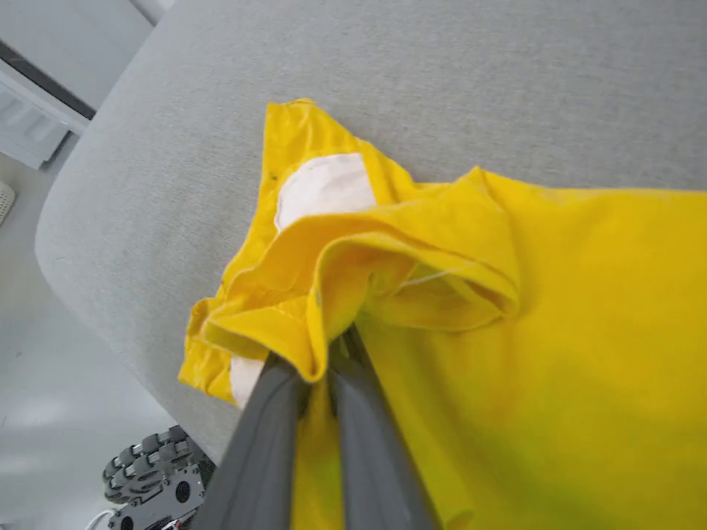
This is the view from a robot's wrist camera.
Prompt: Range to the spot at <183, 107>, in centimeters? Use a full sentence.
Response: The camera is separated from the spot at <183, 107> by 35.4 cm.

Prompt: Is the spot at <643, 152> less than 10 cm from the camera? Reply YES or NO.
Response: NO

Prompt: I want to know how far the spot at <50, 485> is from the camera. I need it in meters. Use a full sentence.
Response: The camera sees the spot at <50, 485> at a depth of 0.707 m.

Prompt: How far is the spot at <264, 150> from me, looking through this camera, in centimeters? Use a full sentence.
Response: The distance from the camera to the spot at <264, 150> is 24.8 cm.

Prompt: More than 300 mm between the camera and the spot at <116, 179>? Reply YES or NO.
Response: YES

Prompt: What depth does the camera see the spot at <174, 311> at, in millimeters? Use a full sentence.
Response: Seen from the camera, the spot at <174, 311> lies at a depth of 255 mm.

